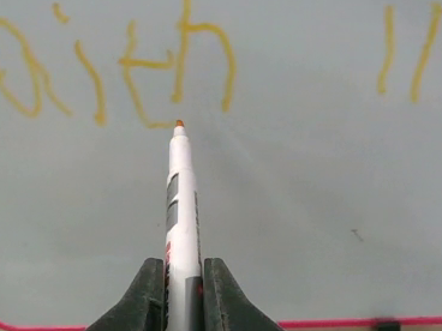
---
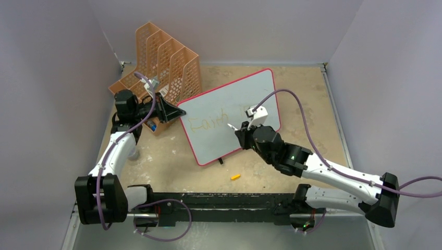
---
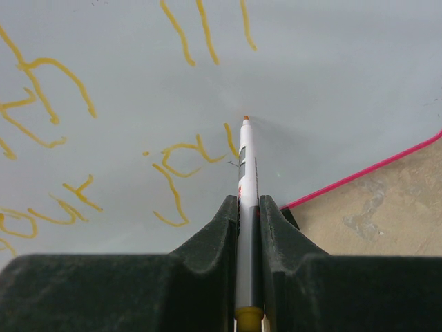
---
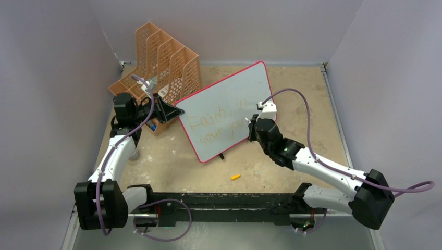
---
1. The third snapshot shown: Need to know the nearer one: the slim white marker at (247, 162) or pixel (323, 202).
I'd say the slim white marker at (247, 162).
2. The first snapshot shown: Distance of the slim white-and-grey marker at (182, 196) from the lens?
I'd estimate 164 millimeters.
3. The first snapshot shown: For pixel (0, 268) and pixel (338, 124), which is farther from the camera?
Pixel (0, 268), by depth.
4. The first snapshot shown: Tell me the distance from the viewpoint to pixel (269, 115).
I'd say 238 millimeters.
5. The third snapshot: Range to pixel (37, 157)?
I'd estimate 202 millimeters.
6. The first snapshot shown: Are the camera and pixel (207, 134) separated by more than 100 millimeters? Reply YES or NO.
YES
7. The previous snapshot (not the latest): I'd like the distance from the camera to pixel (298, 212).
282 millimeters, roughly.
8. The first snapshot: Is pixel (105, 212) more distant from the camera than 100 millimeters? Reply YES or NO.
YES
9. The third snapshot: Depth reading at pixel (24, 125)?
The camera is 189 millimeters from pixel (24, 125).
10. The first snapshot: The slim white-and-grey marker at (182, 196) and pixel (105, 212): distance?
Close to 120 millimeters.
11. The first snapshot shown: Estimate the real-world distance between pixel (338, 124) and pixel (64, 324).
It comes to 212 millimeters.
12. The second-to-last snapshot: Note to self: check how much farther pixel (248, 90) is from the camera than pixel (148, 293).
The gap is 163 millimeters.
